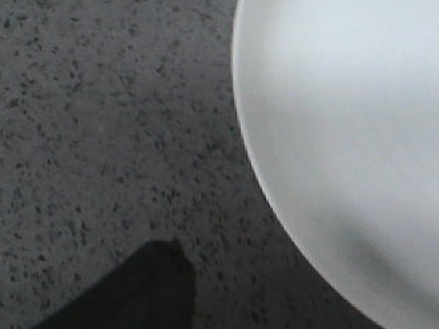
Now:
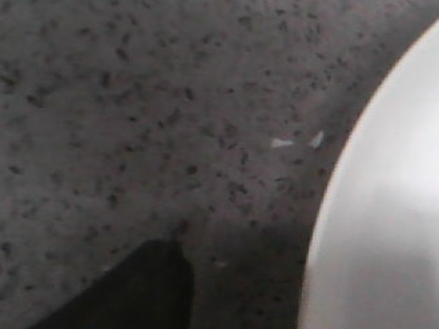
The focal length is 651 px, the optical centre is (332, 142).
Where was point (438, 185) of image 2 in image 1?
out of view
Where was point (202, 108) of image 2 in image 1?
out of view
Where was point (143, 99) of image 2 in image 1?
out of view
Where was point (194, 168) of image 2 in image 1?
[177, 6]
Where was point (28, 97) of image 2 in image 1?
out of view
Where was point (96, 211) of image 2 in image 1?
[120, 36]
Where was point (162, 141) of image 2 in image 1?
out of view
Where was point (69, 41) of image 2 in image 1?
out of view
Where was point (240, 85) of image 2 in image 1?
out of view
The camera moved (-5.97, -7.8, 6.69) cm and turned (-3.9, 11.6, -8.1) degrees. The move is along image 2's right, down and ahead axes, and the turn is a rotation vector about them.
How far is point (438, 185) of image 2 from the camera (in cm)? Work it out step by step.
Match in image 1: out of view, so can't triangulate
Estimated depth ≈ 14.8 cm
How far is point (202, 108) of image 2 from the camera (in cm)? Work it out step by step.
Match in image 1: out of view, so can't triangulate
Estimated depth ≈ 14.4 cm
